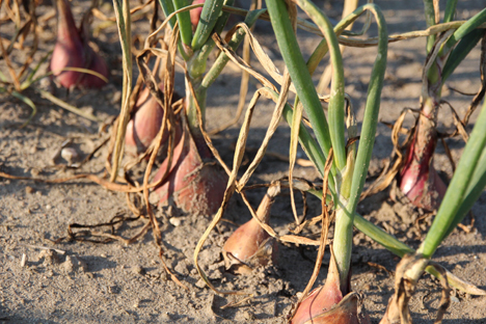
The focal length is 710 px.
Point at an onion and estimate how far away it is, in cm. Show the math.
Pixel: (422, 168)
Edge pixels: (422, 113), (423, 208)
Size in the image = √((423 - 422)² + (208 - 113)²) = 95 px
Actual size ≈ 8.0 cm
Distance = focal length × actual size / size in the image = 710 × 8.0 / 95 = 59.8 cm
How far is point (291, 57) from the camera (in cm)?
44.0
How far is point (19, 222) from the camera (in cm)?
57.6
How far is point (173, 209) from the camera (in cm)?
59.5
